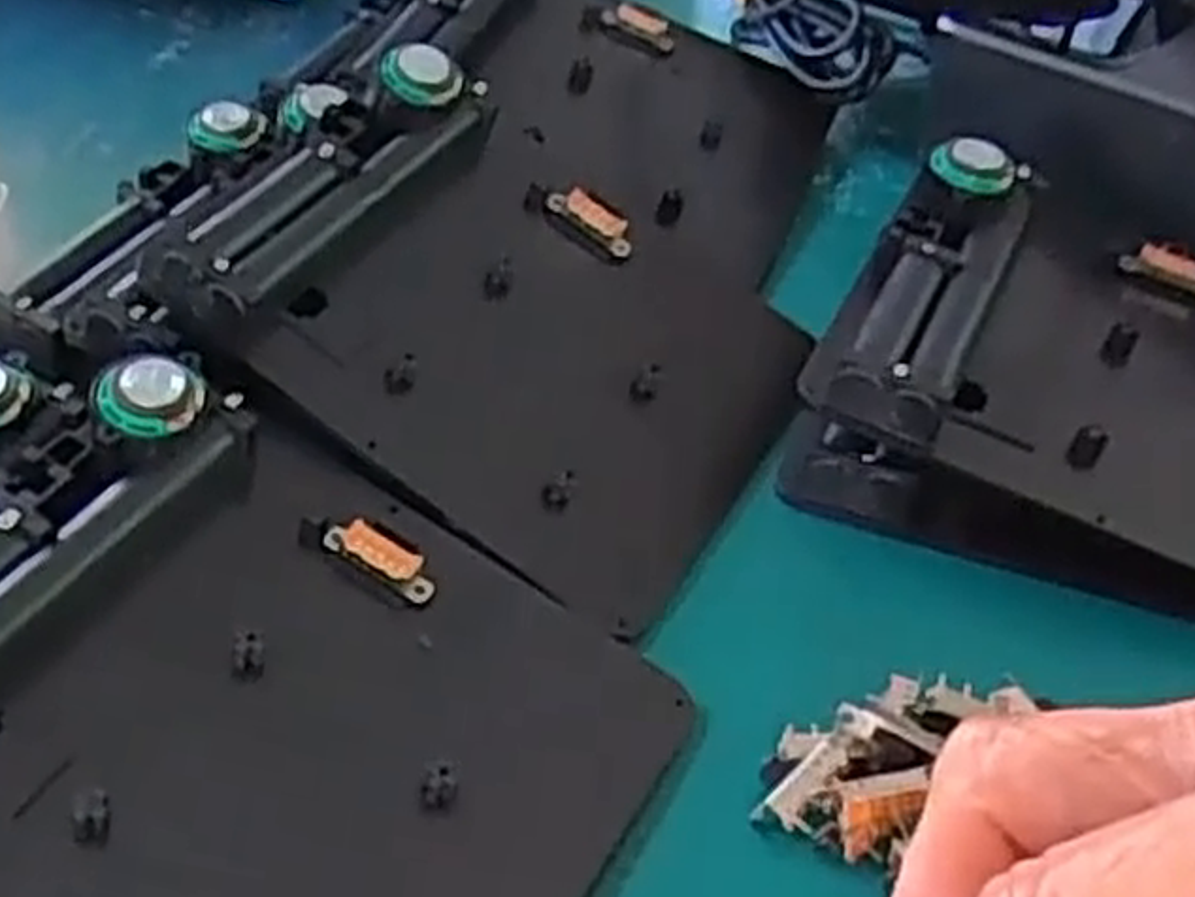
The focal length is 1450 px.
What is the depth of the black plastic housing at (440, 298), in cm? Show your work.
Endpoints: (151, 246), (673, 599)
Physical size ≈ 14.7 cm
Size in pixels = √((673 - 151)² + (599 - 246)²) = 630 px
Depth = focal length · physical size / size in pixels = 1450 · 14.7 / 630 = 33.8 cm
